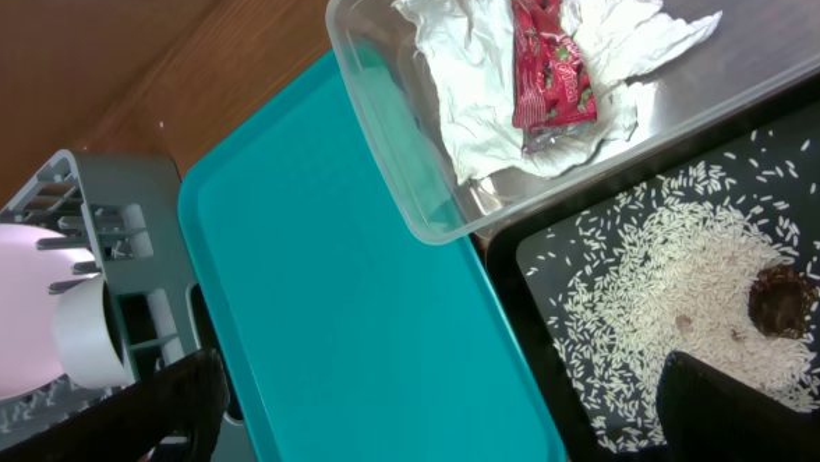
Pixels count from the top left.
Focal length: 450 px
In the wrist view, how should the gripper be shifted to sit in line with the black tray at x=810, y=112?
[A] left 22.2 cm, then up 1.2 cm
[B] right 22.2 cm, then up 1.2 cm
[B]
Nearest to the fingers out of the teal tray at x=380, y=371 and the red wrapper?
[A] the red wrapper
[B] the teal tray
[A]
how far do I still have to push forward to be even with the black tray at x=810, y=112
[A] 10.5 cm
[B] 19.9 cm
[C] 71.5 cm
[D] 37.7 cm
[B]
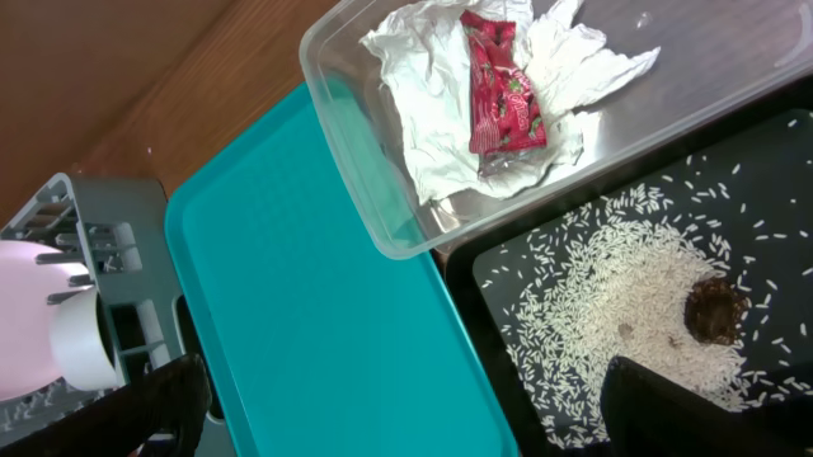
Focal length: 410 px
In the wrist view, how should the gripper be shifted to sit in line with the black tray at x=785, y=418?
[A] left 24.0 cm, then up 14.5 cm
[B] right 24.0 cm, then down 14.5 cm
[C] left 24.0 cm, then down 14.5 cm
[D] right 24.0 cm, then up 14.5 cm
[B]
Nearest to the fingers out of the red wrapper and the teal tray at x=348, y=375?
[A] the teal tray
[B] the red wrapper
[B]
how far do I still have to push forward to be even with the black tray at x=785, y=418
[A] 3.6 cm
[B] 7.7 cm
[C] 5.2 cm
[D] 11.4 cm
[D]
